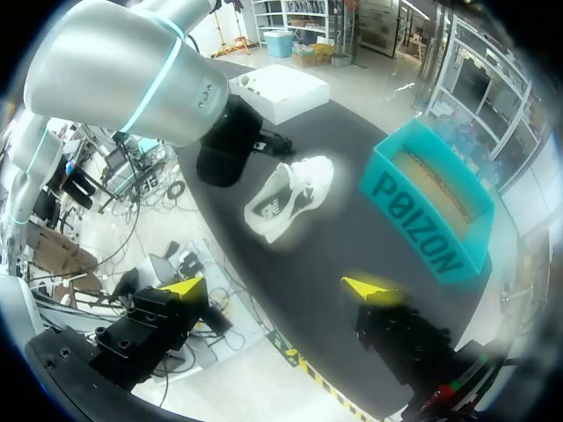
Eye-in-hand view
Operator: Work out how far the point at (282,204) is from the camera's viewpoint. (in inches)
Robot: 18 in.
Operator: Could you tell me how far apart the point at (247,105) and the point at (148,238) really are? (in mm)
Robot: 1643 mm.
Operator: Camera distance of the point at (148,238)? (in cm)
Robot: 137 cm.
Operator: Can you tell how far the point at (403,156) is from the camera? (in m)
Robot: 0.52 m.
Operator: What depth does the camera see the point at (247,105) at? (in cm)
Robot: 20 cm.
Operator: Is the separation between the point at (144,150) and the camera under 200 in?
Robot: Yes.
